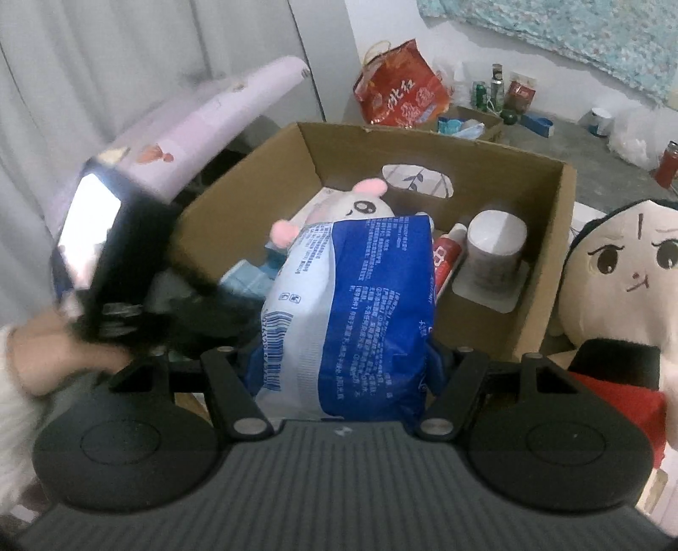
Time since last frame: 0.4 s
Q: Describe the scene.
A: A black gripper holds a blue and white package in front of an open cardboard box with a plush toy, a tube and other items inside. A large doll with a drawn face sits to the right, and a hand with a dark device is on the left. Behind the box are a red bag, assorted small items and a floral cloth.
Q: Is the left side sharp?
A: No, the hand and dark device on the left are blurred.
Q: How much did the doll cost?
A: The photo can't show what the doll cost.
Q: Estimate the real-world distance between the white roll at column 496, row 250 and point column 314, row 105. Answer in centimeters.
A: Close to 126.3 cm.
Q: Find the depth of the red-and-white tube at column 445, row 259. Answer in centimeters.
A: It's roughly 26.7 cm from the lens.
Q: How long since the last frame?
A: 0.4 s
